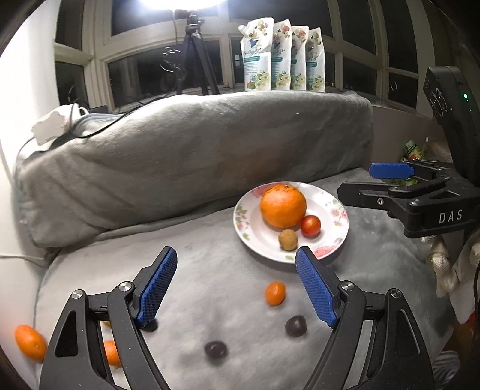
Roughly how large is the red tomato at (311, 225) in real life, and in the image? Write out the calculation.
Real size ≈ 3.4 cm
Edge pixels: (311, 214), (311, 238)
Size in the image = 238 - 214 = 24 px
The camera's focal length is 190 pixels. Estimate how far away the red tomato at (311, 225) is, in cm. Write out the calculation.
Depth = focal length × real size / size in the image = 190 × 3.4 / 24 = 26.9 cm
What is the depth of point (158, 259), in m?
0.100
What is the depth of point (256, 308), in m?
0.188
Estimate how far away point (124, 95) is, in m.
0.758
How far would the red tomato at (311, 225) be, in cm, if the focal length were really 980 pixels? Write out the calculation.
Depth = focal length × real size / size in the image = 980 × 3.4 / 24 = 138.8 cm
